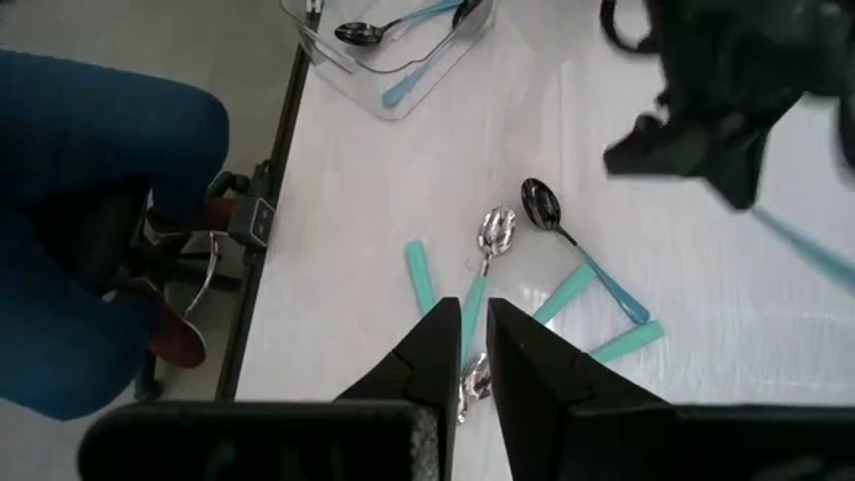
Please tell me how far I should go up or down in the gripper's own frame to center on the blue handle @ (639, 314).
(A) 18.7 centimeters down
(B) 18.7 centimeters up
(A)
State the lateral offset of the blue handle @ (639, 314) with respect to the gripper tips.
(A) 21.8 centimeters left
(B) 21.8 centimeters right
(B)
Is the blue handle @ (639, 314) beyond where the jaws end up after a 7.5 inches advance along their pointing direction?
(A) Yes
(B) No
(A)
